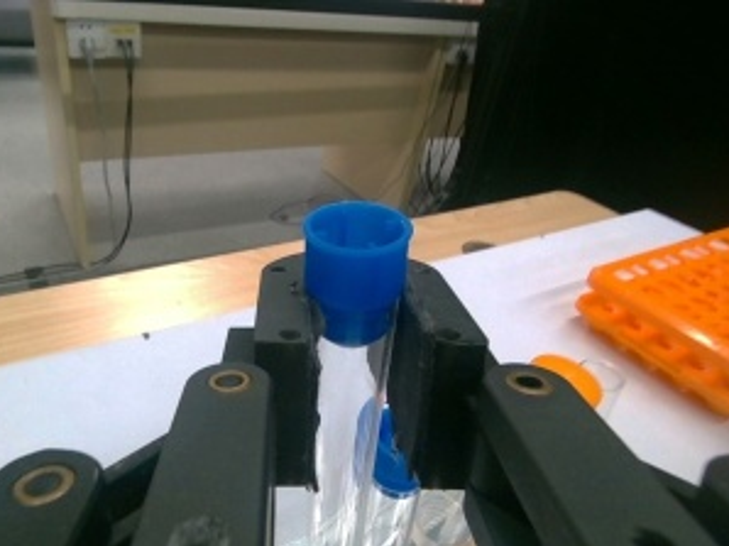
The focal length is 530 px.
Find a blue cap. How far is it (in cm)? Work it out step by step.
Location: (358, 231)
Endpoints: (358, 201), (358, 344)
Size in pixels = 344 − 201 = 143 px
Actual size ≈ 2.8 cm
Distance = focal length × actual size / size in pixels = 530 × 2.8 / 143 = 10.4 cm
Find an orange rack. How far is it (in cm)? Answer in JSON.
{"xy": [700, 302], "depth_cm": 36.1}
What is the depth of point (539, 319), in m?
0.407
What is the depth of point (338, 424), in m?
0.100
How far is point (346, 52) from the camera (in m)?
1.623
